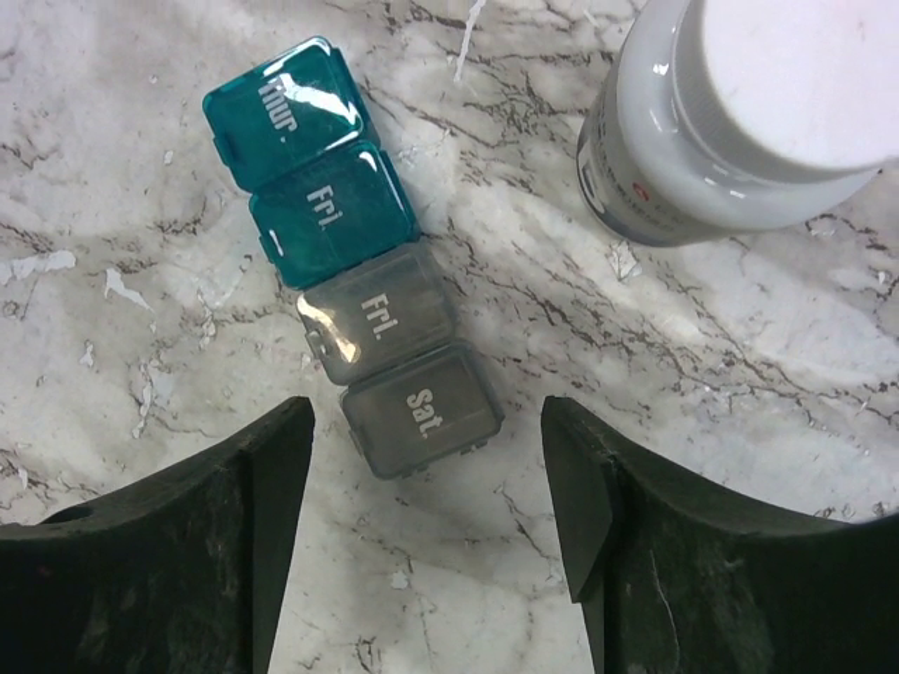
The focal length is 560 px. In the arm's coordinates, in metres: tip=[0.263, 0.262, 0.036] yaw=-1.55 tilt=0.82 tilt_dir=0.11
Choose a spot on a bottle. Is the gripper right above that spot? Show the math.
Bottle: at (740, 118)
Going straight down, the gripper lands at: (426, 407)
Offset right in the image ≈ 0.051 m
Offset up in the image ≈ 0.053 m
Image right, in the arm's axes = (cos(yaw), sin(yaw)) = (cos(-1.55), sin(-1.55)) = (0.021, -1.000)
Image up, in the arm's axes = (-sin(yaw), cos(yaw)) = (1.000, 0.021)
Move = offset right × image right + offset up × image up = 0.051 × (0.021, -1.000) + 0.053 × (1.000, 0.021) = (0.054, -0.050) m
Target = tip + move = (0.263, 0.262) + (0.054, -0.050) = (0.317, 0.212) m
Length of the move = √(0.054² + (-0.050)²) = 0.074 m
Lined up (within 0.02 m)? 0.074 ≥ 0.02, so no
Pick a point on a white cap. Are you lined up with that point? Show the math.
White cap: at (788, 83)
Going straight down, the gripper lands at: (426, 407)
Offset right in the image ≈ 0.057 m
Offset up in the image ≈ 0.057 m
Image right, in the arm's axes = (cos(yaw), sin(yaw)) = (cos(-1.55), sin(-1.55)) = (0.021, -1.000)
Image up, in the arm's axes = (-sin(yaw), cos(yaw)) = (1.000, 0.021)
Move = offset right × image right + offset up × image up = 0.057 × (0.021, -1.000) + 0.057 × (1.000, 0.021) = (0.058, -0.056) m
Target = tip + move = (0.263, 0.262) + (0.058, -0.056) = (0.321, 0.206) m
Length of the move = √(0.058² + (-0.056)²) = 0.081 m
Lined up (within 0.02 m)? 0.081 ≥ 0.02, so no
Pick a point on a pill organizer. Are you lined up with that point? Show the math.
Pill organizer: at (295, 136)
Going straight down, the gripper lands at: (426, 407)
Offset right in the image ≈ -0.034 m
Offset up in the image ≈ 0.071 m
Image right, in the arm's axes = (cos(yaw), sin(yaw)) = (cos(-1.55), sin(-1.55)) = (0.021, -1.000)
Image up, in the arm's axes = (-sin(yaw), cos(yaw)) = (1.000, 0.021)
Move = offset right × image right + offset up × image up = -0.034 × (0.021, -1.000) + 0.071 × (1.000, 0.021) = (0.070, 0.035) m
Target = tip + move = (0.263, 0.262) + (0.070, 0.035) = (0.333, 0.297) m
Length of the move = √(0.070² + 0.035²) = 0.078 m
Lined up (within 0.02 m)? 0.078 ≥ 0.02, so no
